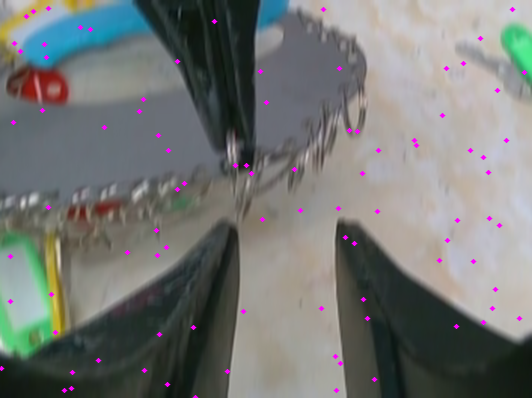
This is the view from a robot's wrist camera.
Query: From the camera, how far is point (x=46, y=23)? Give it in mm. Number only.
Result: 268
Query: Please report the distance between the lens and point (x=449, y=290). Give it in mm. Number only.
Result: 275
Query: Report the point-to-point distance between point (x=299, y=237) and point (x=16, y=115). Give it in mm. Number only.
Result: 126
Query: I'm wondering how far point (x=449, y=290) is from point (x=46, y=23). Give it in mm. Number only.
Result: 223
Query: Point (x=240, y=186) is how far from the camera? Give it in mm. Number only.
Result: 179
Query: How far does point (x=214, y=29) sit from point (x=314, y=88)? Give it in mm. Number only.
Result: 65
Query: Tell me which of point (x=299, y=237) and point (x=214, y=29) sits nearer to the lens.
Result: point (x=214, y=29)
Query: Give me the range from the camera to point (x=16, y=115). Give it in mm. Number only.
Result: 212
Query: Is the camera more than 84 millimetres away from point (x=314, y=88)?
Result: Yep.
